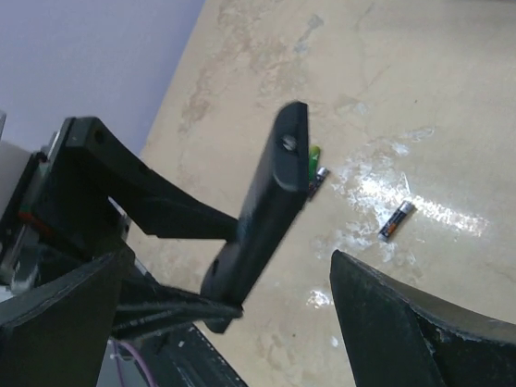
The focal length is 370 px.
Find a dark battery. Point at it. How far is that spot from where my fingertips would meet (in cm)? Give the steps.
Where the fingertips would meet: pixel (223, 259), depth ≈ 14.9 cm
Dark battery: pixel (406, 207), depth ≈ 33.6 cm
Ahead = object depth - fingertip depth = 33.6 - 14.9 = 18.7 cm
Right of the fingertips ≈ 16.7 cm
Down from the fingertips ≈ -2.5 cm
Distance = √(ahead² + right² + down²) = √(18.7² + 16.7² + (-2.5)²) = 25.2 cm
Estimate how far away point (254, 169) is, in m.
0.512
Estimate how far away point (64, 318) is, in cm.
9.8
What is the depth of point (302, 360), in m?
0.382
